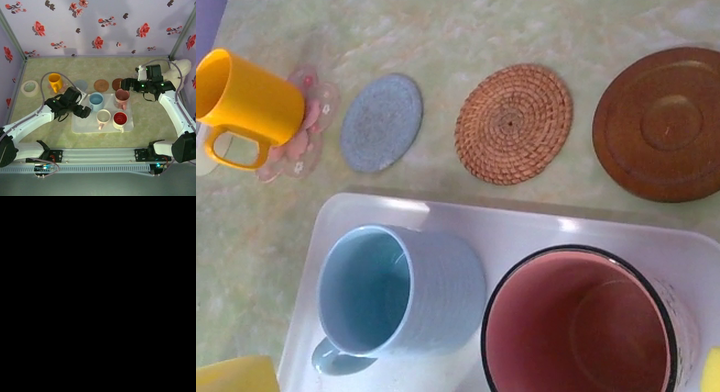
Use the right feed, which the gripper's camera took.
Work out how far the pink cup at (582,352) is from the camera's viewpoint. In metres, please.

0.278 metres

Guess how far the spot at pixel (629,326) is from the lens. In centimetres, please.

26.8 centimetres

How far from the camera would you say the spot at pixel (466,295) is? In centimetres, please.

31.2 centimetres

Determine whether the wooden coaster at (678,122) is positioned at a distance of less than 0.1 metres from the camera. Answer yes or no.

No

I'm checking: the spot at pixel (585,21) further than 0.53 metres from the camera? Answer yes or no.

No

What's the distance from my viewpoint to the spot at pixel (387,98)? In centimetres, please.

45.0 centimetres

